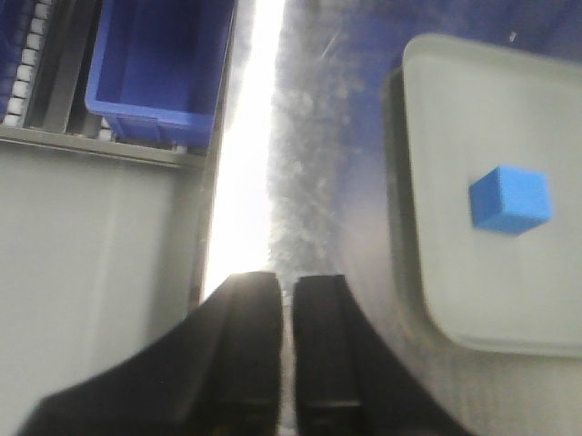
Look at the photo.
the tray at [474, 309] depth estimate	11.8in
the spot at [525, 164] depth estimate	14.0in
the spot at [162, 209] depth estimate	40.3in
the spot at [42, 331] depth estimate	36.8in
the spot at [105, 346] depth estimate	37.3in
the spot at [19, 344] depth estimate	36.4in
